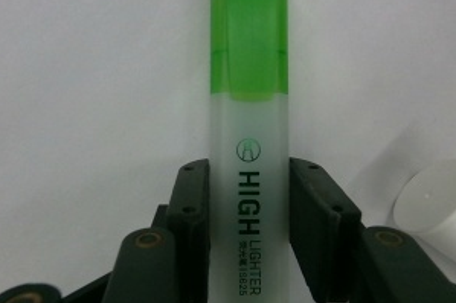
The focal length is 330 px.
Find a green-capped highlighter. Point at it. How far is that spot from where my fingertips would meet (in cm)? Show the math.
Where the fingertips would meet: at (249, 185), depth ~ 11.4 cm
Green-capped highlighter: at (249, 154), depth ~ 8.3 cm
Ahead = object depth - fingertip depth = 8.3 - 11.4 = -3.1 cm
Right of the fingertips ~ -0.3 cm
Down from the fingertips ~ -1.0 cm
Distance = sqrt(ahead**2 + right**2 + down**2) = sqrt((-3.1)**2 + (-0.3)**2 + (-1.0)**2) = 3.3 cm
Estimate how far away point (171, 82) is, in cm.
11.1
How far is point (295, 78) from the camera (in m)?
0.113
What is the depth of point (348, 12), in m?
0.114
